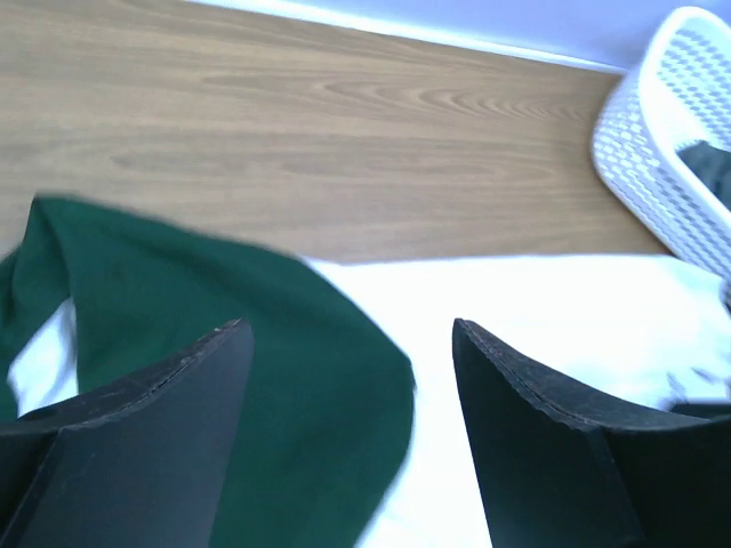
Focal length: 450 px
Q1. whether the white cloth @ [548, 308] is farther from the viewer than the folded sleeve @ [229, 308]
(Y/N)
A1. Y.

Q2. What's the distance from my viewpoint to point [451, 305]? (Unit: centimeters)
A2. 36.6 centimeters.

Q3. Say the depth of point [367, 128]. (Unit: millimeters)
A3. 379 millimeters.

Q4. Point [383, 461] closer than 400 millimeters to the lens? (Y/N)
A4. Y.

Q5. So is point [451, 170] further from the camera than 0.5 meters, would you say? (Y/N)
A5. N.

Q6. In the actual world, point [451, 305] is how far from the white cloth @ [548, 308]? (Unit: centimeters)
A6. 9.9 centimeters.

